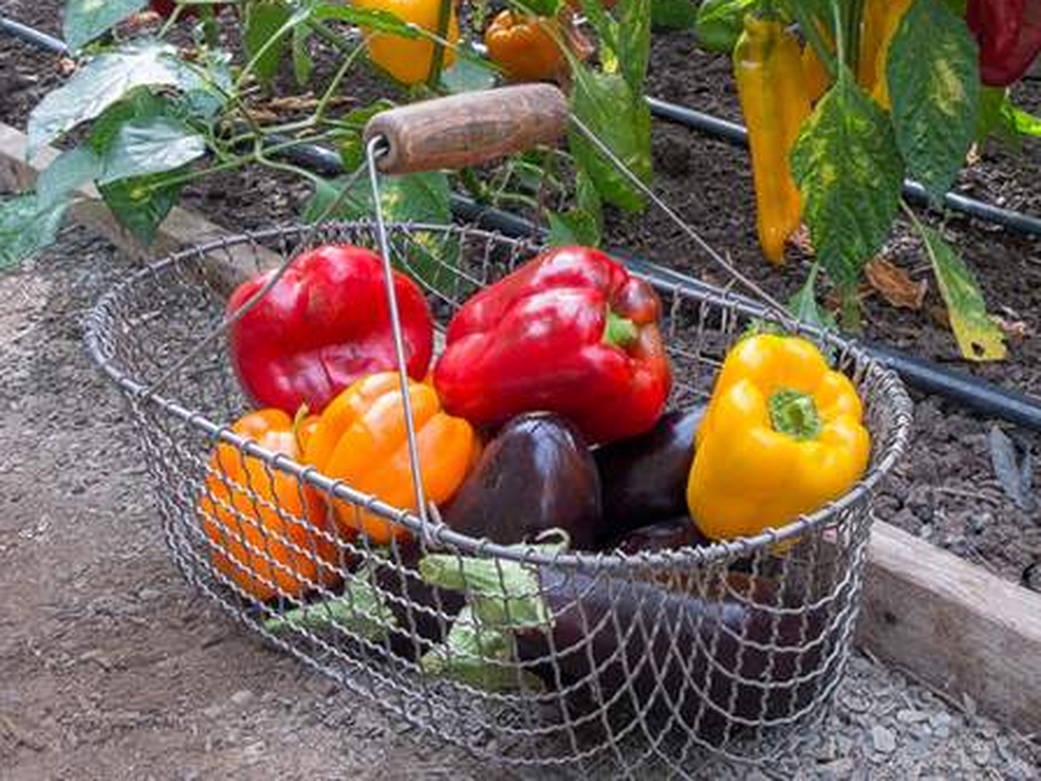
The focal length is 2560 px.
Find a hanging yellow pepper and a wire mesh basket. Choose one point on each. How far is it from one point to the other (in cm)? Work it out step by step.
Hanging yellow pepper: at (772, 126), depth ≈ 158.2 cm
Wire mesh basket: at (556, 605), depth ≈ 121.5 cm
Gap in the image plane ≈ 26.8 cm
Depth gap = 158.2 - 121.5 = 36.7 cm
Straight-line distance = sqrt(gap in the image plane^2 + depth gap^2) = sqrt(26.8^2 + 36.7^2) = 45.4 cm
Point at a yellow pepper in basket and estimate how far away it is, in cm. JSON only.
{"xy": [774, 438], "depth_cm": 124.5}
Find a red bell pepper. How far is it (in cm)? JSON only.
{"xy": [561, 347], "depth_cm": 131.3}
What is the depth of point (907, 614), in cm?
133.4
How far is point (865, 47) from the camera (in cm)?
152.7
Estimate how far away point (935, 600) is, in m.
1.32
